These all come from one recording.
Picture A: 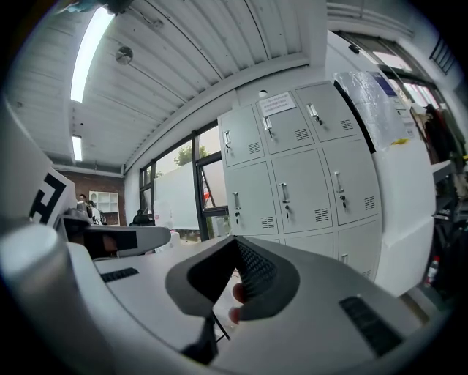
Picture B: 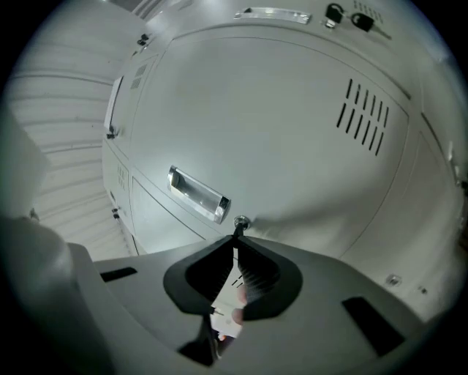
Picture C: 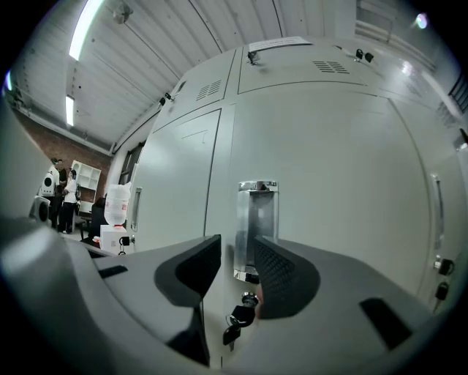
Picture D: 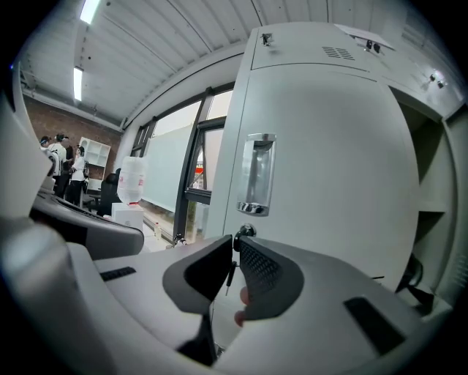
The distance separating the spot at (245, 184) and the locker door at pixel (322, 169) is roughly 9.4 cm.
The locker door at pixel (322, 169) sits 10.8 cm from the camera.
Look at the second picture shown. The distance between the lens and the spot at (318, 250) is 10.9 cm.
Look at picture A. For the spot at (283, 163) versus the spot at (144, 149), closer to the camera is the spot at (283, 163).
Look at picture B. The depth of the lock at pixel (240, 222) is 13.1 cm.
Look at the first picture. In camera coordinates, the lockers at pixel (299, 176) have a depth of 54.7 cm.
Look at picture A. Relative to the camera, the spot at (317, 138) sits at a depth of 51.3 cm.
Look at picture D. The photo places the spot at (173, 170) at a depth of 143.0 cm.
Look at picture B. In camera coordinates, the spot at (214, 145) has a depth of 12.6 cm.
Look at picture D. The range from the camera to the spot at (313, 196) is 10.8 cm.
